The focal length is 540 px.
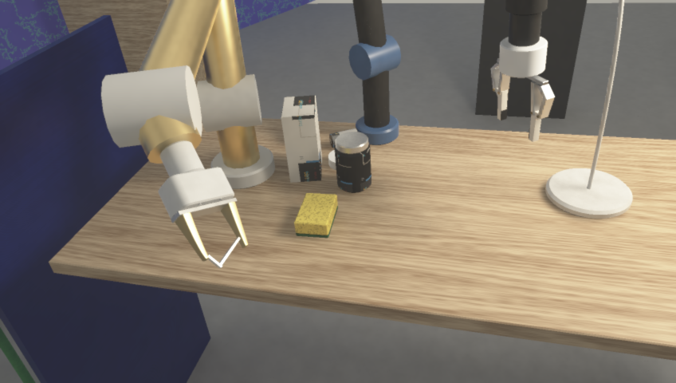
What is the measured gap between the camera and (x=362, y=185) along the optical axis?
105.9 cm

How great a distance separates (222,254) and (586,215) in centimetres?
64.4

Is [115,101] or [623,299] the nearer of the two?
[115,101]

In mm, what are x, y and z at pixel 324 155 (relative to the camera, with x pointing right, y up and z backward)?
(-29, 81, -1201)

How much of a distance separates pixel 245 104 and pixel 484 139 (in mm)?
539

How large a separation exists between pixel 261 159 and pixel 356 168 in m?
0.224

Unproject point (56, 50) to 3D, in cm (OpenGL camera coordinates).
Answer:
(-60.9, 30.5, -116.8)

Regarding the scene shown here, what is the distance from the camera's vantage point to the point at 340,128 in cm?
129.6

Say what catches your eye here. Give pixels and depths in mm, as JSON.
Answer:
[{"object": "sponge", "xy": [316, 215], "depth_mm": 967}, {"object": "jar", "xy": [353, 162], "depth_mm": 1025}, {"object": "box", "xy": [302, 138], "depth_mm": 1059}]

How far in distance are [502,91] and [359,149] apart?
0.276m

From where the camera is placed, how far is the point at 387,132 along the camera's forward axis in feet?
3.943

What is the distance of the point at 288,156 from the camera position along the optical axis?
3.553 ft

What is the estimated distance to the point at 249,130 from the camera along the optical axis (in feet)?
3.553

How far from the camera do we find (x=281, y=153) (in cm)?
122.0

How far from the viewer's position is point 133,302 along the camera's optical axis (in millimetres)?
1516

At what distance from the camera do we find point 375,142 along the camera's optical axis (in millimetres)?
1212

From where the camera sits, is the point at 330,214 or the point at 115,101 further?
the point at 330,214

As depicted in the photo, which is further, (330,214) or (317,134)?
(317,134)
